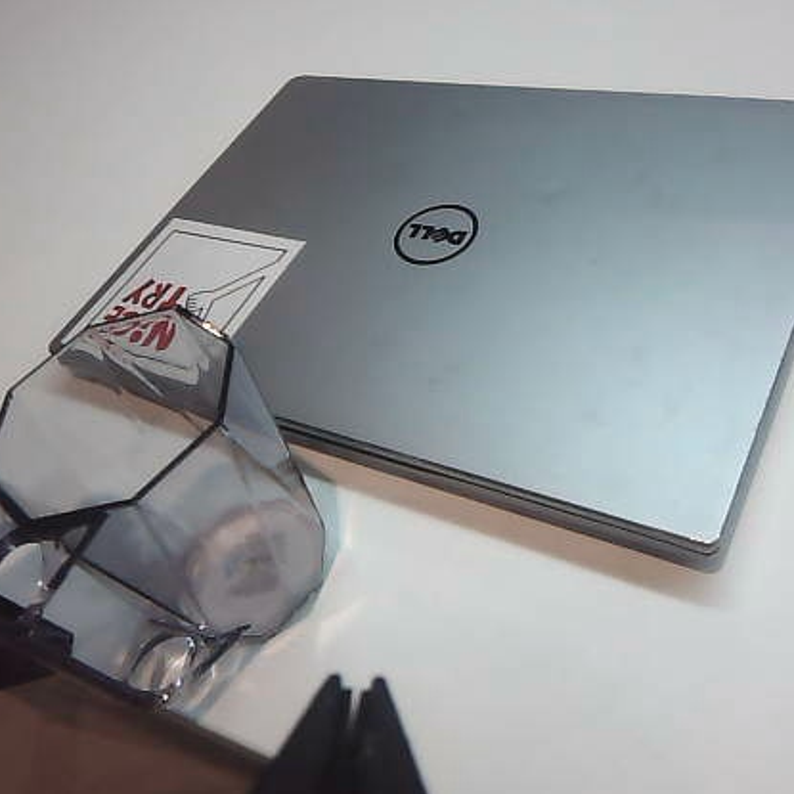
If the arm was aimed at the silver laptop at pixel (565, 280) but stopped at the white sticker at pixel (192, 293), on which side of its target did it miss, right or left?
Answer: left
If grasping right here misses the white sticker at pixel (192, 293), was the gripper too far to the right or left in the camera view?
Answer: right
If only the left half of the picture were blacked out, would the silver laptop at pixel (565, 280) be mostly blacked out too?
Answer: no
